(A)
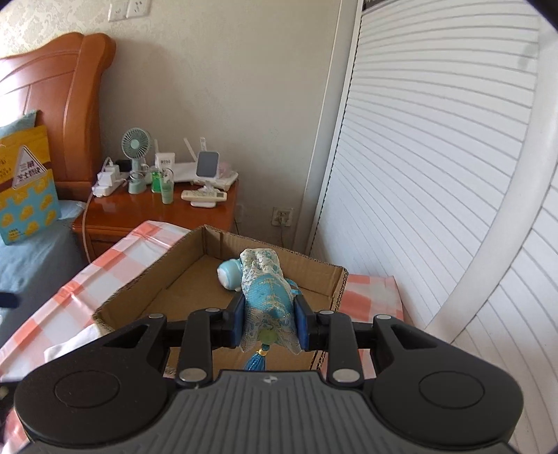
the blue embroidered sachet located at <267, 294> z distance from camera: 135 millimetres
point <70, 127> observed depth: 603 millimetres
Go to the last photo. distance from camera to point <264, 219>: 1099 millimetres
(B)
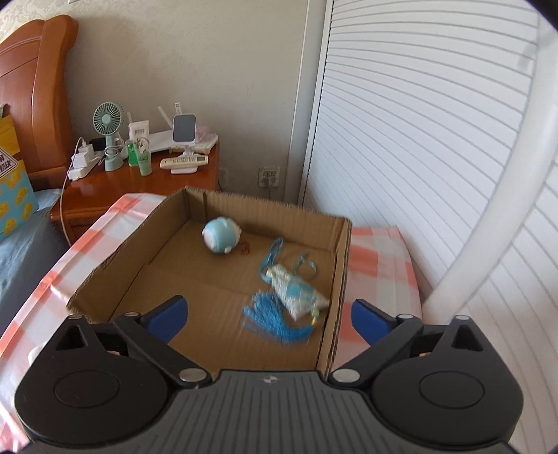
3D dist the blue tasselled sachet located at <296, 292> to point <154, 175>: 558 millimetres
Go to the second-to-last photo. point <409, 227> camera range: 446 millimetres
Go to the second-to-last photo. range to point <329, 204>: 916 millimetres
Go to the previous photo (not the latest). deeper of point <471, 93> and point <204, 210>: point <204, 210>
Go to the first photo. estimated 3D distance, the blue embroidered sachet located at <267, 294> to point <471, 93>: 405 millimetres
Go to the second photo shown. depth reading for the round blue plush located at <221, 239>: 327 millimetres
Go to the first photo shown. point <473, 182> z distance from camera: 281 millimetres
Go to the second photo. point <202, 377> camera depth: 60 millimetres
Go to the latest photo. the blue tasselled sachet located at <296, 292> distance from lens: 275 millimetres
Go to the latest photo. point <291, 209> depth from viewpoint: 347 millimetres
